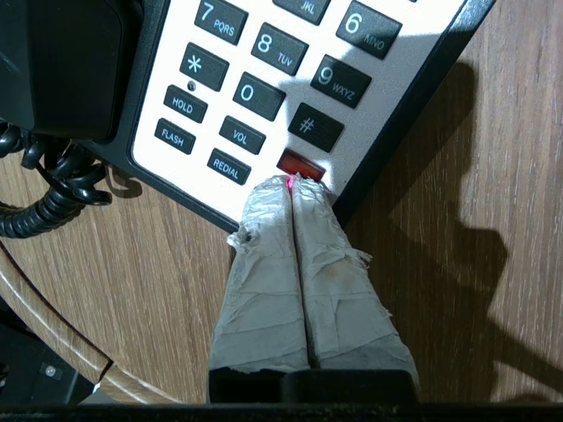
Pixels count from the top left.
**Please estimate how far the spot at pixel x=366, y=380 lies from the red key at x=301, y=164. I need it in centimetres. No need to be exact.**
7 centimetres

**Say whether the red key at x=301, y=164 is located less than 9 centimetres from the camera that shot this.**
no

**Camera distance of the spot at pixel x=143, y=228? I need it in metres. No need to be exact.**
0.18 metres

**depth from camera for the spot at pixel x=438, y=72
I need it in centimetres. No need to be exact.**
10 centimetres

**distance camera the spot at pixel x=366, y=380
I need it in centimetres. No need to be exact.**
6 centimetres

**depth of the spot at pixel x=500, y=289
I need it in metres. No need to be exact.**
0.15 metres

